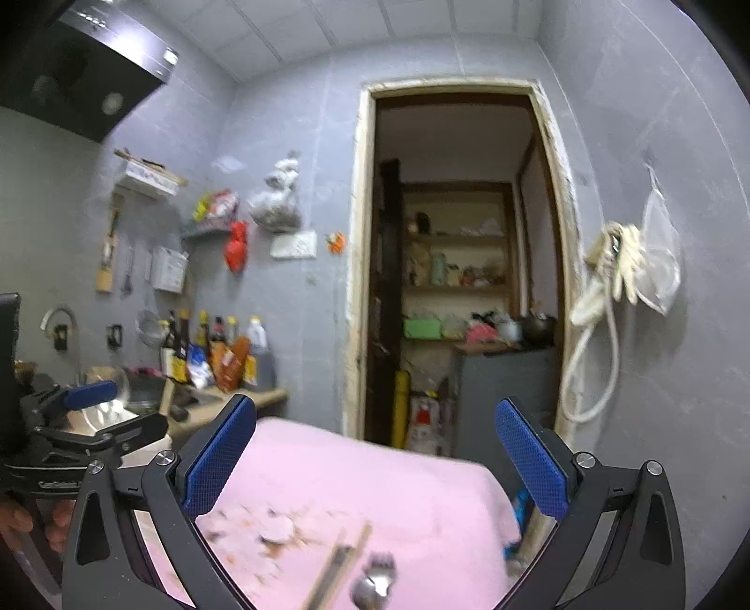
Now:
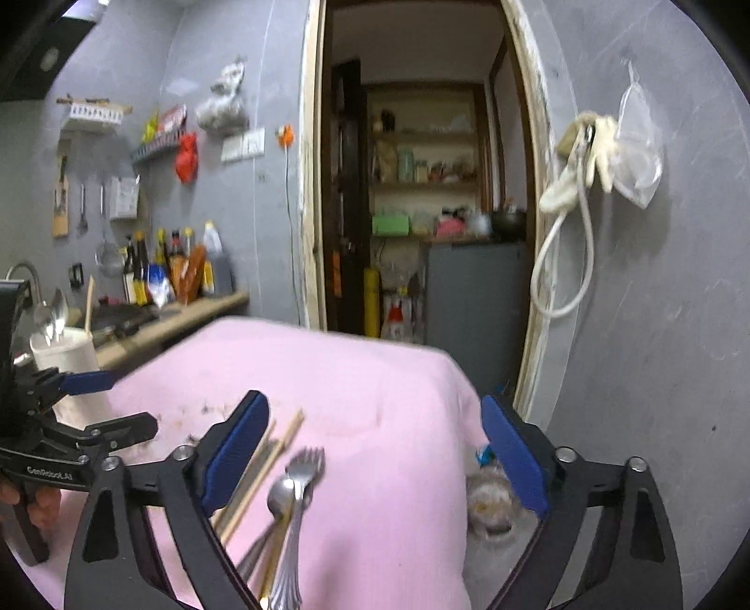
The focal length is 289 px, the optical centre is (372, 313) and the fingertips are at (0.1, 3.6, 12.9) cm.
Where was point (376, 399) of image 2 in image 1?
[432, 510]
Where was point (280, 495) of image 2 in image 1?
[365, 593]
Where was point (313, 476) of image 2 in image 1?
[389, 577]
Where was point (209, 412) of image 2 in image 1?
[276, 516]
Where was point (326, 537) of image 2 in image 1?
out of view
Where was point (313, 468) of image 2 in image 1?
[388, 570]
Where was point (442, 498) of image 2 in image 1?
[496, 591]
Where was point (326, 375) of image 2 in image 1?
[384, 489]
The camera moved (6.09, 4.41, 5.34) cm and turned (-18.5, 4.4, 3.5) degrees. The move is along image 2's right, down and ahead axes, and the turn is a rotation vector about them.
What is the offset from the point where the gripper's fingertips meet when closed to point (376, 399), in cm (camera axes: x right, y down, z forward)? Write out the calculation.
Match in image 1: (432, 510)
Lens distortion: too large to triangulate
Depth ≈ 32.6 cm
Right of the camera ≈ 0.5 cm
Down from the camera ≈ 10.0 cm
From the fingertips = (right, down, depth) − fingertips = (0.5, 10.0, 32.6) − (0.1, 3.6, 12.9) = (0.4, 6.4, 19.7) cm
Between the fingers? no
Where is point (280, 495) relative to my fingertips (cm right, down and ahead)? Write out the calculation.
Match in image 1: (365, 593)
Lens distortion: too large to triangulate
Depth ≈ 18.3 cm
Right of the camera ≈ -7.1 cm
Down from the camera ≈ 14.1 cm
From the fingertips = (right, down, depth) − fingertips = (-7.1, 14.1, 18.3) − (0.1, 3.6, 12.9) = (-7.2, 10.5, 5.4) cm
Between the fingers? no
